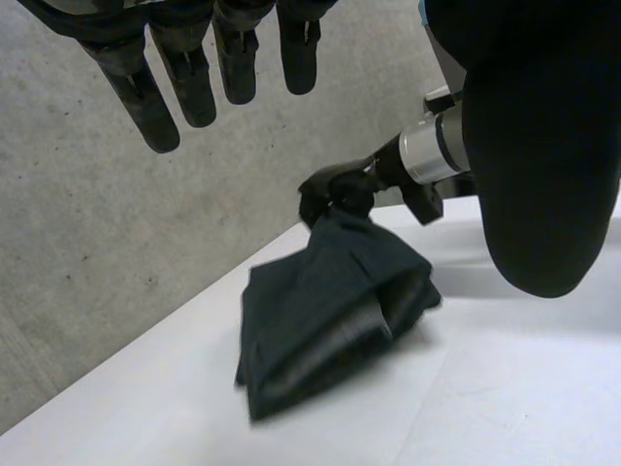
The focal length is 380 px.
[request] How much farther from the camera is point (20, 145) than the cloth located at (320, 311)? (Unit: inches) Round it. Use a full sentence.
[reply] Compared with the cloth located at (320, 311), point (20, 145) is farther from the lens by 8 in.
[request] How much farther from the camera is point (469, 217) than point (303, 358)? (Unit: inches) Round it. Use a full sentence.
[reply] Compared with point (303, 358), point (469, 217) is farther from the lens by 11 in.
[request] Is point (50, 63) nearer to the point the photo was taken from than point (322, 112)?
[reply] yes
